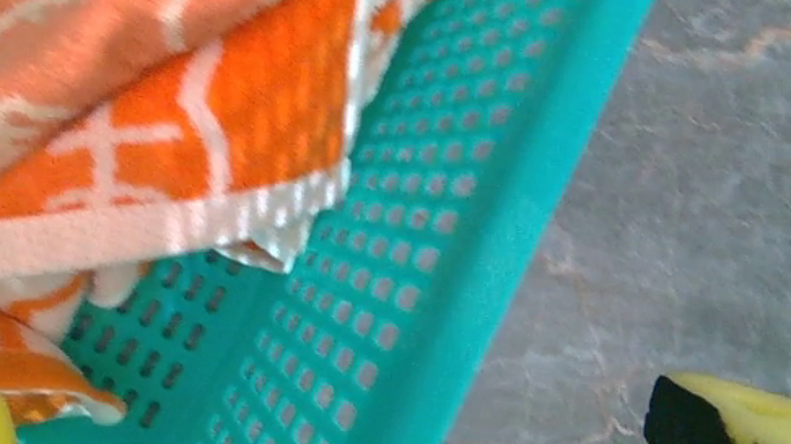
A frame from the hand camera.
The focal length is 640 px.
If a grasp were aimed at the exact centre of this view, on which side of the gripper would the towel located at (108,15) be, right or left?

Left

Say the towel located at (108,15) is blown leftward. Does it drift toward the edge or the middle of the image?

The edge

